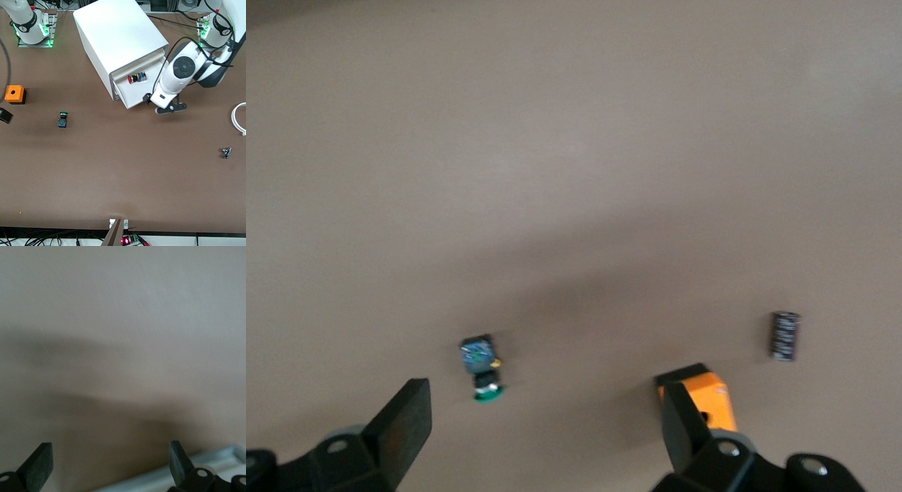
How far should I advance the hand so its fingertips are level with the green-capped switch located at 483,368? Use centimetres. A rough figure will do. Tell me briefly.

Around 32 cm forward.

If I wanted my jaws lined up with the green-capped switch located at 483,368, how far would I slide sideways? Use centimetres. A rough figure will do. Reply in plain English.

For the green-capped switch located at 483,368: 10 cm to the left.

